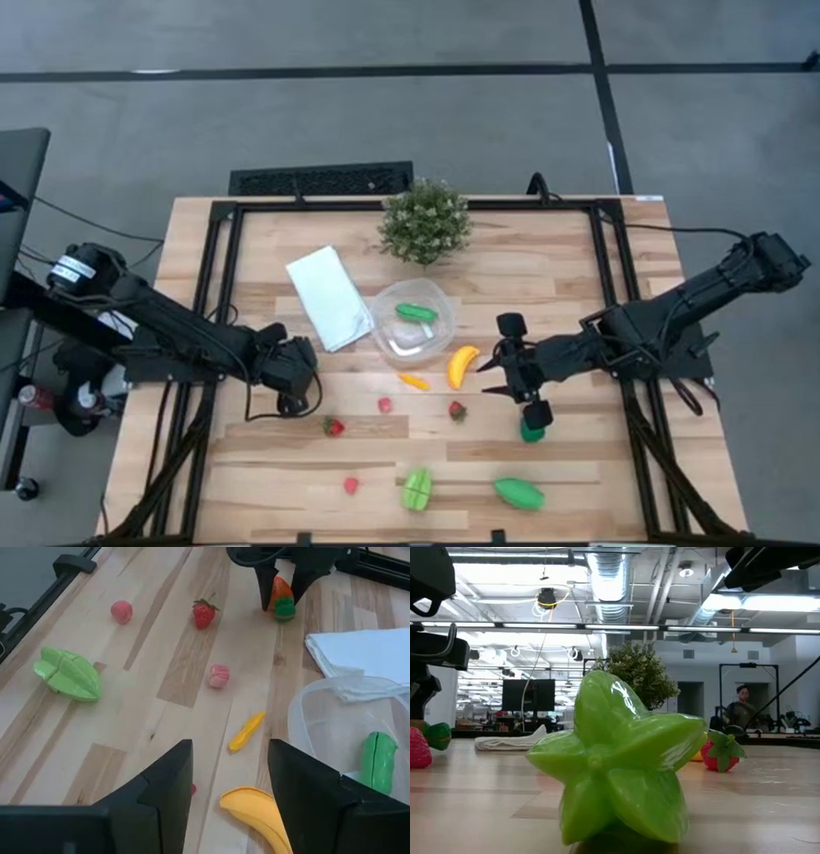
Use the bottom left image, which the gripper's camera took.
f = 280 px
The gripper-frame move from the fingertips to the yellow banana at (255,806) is 4 centimeters to the right, 12 centimeters down and 11 centimeters forward.
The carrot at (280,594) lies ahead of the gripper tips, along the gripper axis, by 37 centimeters.
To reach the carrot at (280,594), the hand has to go right.
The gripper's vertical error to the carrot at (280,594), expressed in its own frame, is 6 centimeters up.
